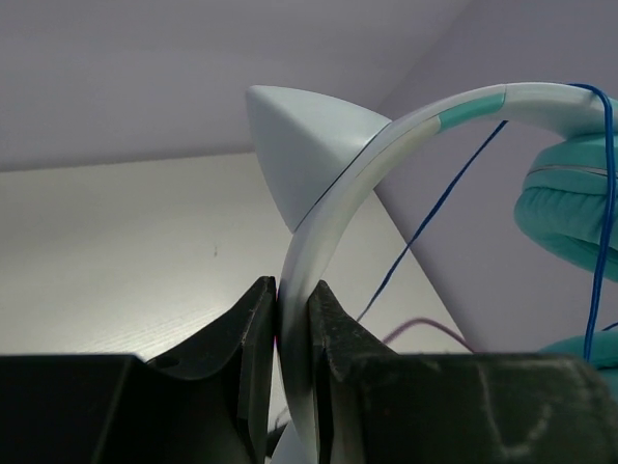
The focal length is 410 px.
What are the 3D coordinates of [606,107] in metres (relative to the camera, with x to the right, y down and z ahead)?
(0.096, -0.040, 0.131)

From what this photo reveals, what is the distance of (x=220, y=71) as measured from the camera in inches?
23.46

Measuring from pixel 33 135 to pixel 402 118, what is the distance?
1.871ft

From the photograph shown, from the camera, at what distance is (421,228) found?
88.0 cm

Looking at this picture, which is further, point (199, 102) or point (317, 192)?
point (199, 102)

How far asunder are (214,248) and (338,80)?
38.7cm

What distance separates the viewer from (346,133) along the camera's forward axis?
12.7 centimetres

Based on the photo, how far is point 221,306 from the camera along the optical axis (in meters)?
0.611

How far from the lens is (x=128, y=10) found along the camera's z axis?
1.473 feet

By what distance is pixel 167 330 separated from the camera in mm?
551

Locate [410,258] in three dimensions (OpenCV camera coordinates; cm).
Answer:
(22.6, 6.1, 90.7)

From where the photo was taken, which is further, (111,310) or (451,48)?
(451,48)

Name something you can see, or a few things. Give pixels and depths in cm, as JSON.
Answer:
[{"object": "headband", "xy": [409, 131], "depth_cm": 12.4}]

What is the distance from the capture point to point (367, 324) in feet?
2.436

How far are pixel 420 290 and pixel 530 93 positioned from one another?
0.778m

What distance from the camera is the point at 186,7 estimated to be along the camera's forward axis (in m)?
0.479

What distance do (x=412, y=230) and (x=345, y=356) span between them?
88.4 cm

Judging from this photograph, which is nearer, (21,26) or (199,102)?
(21,26)
